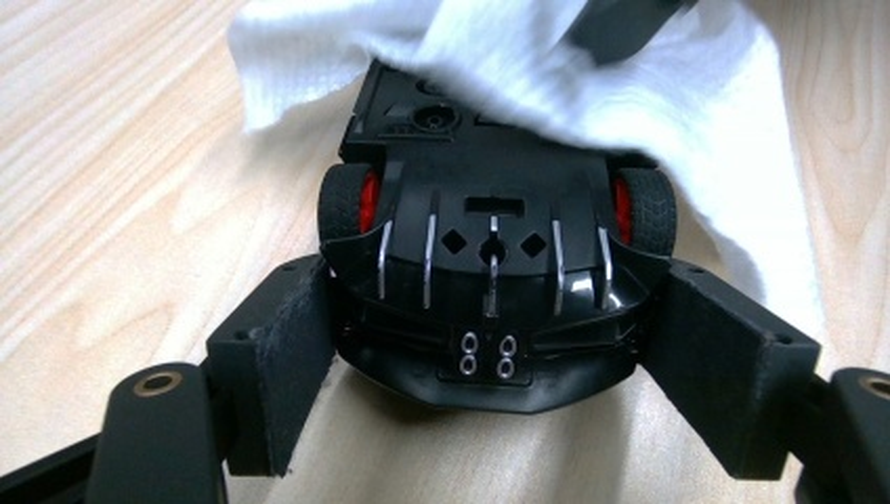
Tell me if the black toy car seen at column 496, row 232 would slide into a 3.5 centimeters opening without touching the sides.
nope
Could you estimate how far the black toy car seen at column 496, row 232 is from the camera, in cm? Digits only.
8
